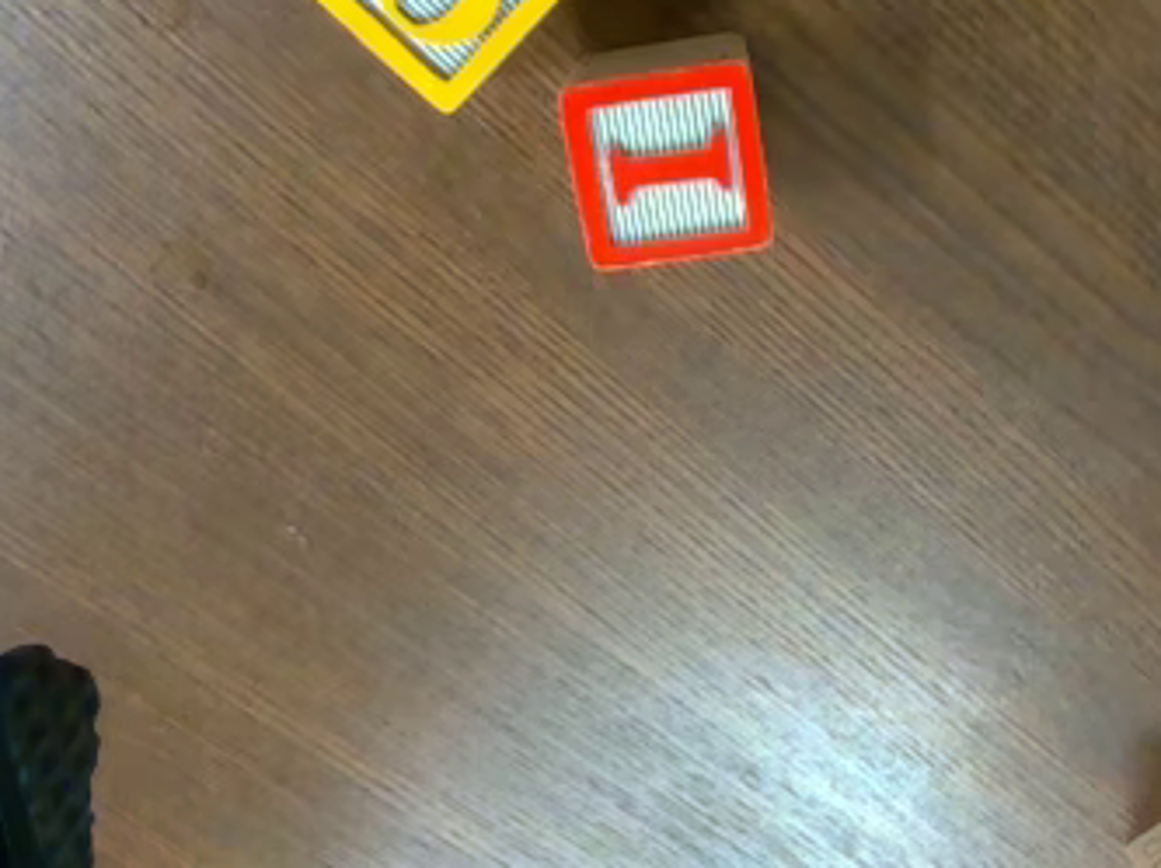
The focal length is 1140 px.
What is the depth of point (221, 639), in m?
0.25
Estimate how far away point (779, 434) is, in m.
0.23
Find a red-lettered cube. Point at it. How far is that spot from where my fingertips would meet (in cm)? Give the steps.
Where the fingertips would meet: at (639, 707), depth ≈ 9.5 cm
Red-lettered cube: at (660, 99), depth ≈ 17.1 cm
Ahead = object depth - fingertip depth = 17.1 - 9.5 = 7.6 cm
Right of the fingertips ≈ 0.2 cm
Down from the fingertips ≈ -6.5 cm
Straight-line distance = √(ahead² + right² + down²) = √(7.6² + 0.2² + (-6.5)²) = 10.0 cm
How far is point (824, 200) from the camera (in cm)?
20.7
